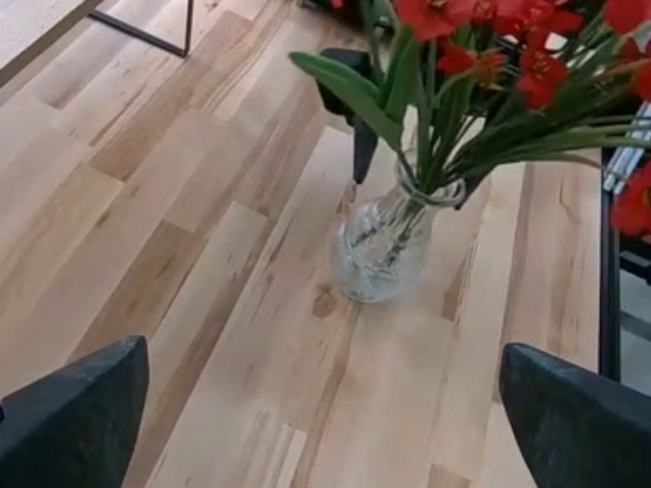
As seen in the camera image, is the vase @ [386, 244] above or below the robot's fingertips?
above
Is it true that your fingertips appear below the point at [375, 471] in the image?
no
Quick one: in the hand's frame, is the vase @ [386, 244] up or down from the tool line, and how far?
down 2.6 inches
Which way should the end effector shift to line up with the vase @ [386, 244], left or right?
right
